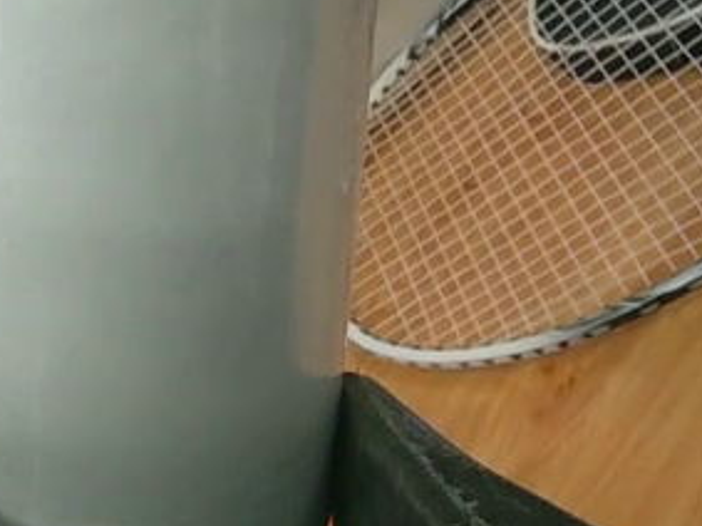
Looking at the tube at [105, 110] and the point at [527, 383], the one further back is the point at [527, 383].
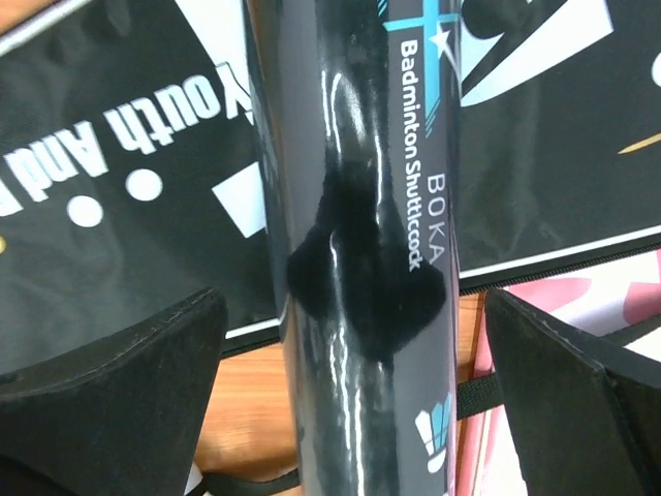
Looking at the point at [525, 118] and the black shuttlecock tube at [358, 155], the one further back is the point at [525, 118].
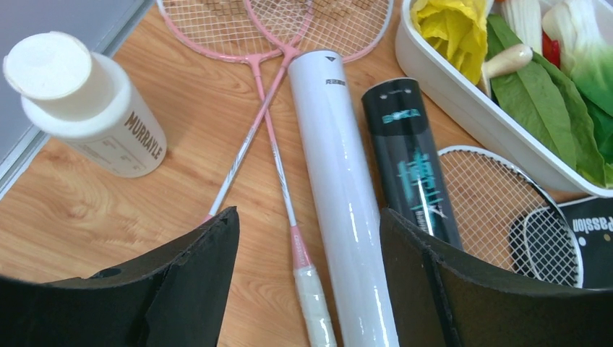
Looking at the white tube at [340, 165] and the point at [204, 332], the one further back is the white tube at [340, 165].
